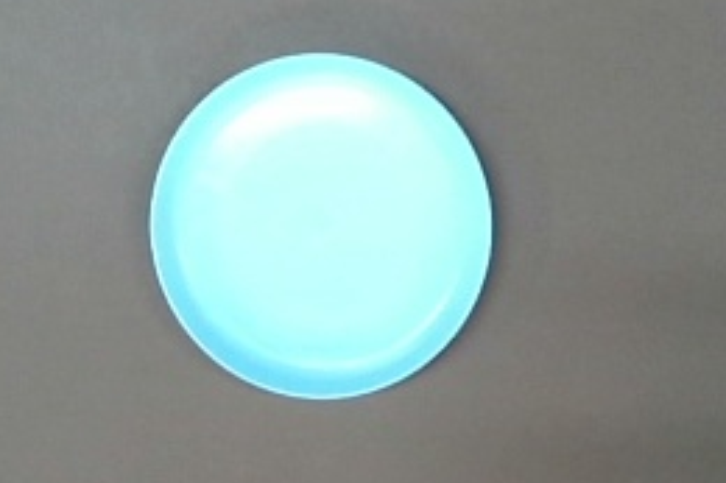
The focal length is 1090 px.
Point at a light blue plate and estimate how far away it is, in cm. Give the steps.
Pixel: (319, 216)
Edge pixels: (321, 54), (321, 397)
Size in the image = 397 - 54 = 343 px
True size ≈ 18.5 cm
Depth = focal length · true size / size in the image = 1090 · 18.5 / 343 = 58.8 cm
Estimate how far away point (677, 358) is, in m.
0.595
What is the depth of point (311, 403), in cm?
62.0
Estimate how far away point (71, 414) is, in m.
0.636
